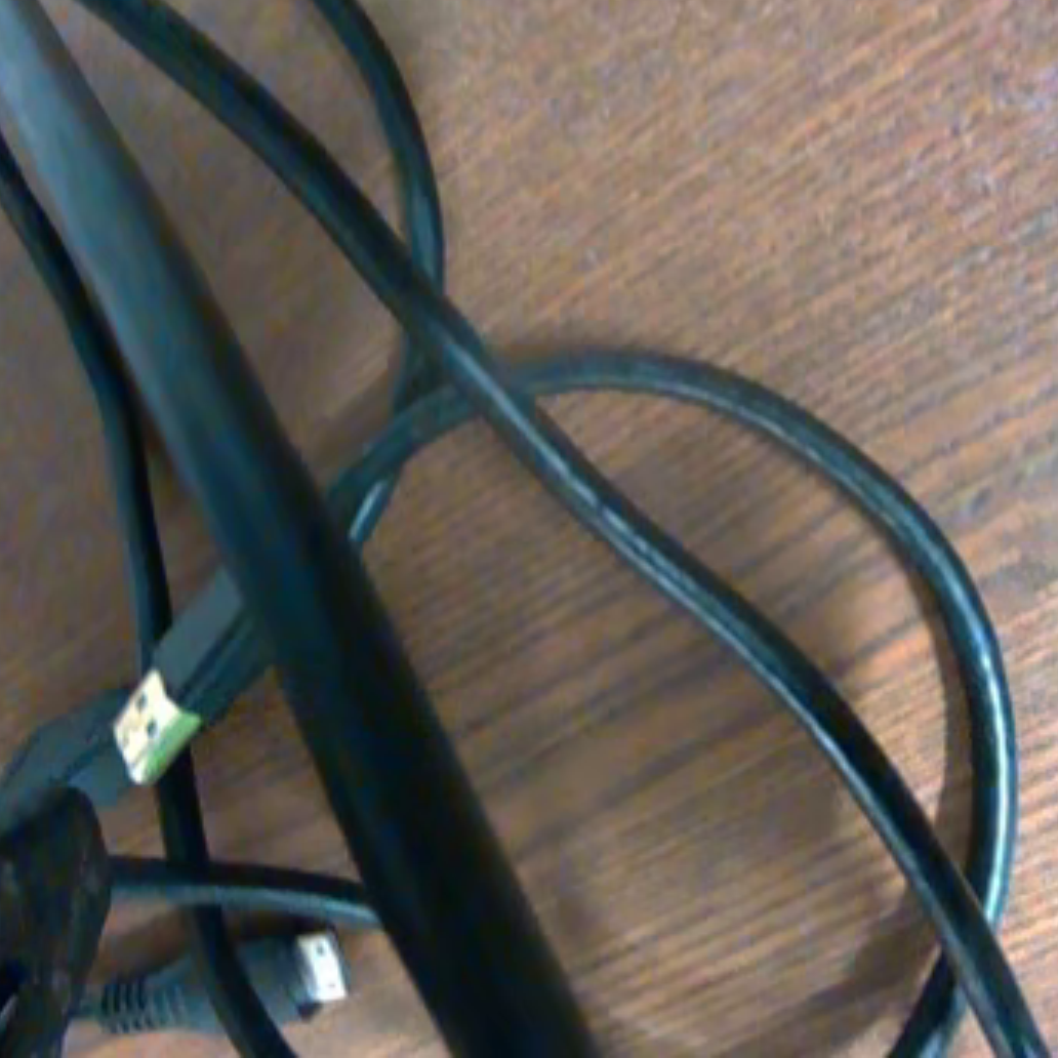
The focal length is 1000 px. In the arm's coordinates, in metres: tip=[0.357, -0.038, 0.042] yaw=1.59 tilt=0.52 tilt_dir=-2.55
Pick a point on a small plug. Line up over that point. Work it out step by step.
Small plug: at (149, 1001)
Going straight down, the gripper lands at: (708, 744)
Error right in the picture: about -0.096 m
Error up in the picture: about -0.051 m
Picture right, in the arm's axes = (cos(yaw), sin(yaw)) = (cos(1.59), sin(1.59)) = (-0.019, 1.000)
Picture up, in the arm's axes = (-sin(yaw), cos(yaw)) = (-1.000, -0.019)
Move = error right * picture right + error up * picture up = -0.096 * (-0.019, 1.000) + (-0.051) * (-1.000, -0.019) = (0.053, -0.095) m
Target = tip + move = (0.357, -0.038) + (0.053, -0.095) = (0.410, -0.133) m
Length of the move = sqrt(0.053^2 + (-0.095)^2) = 0.109 m
Lined up before the move (within 0.02 m)? 0.109 >= 0.02, so no
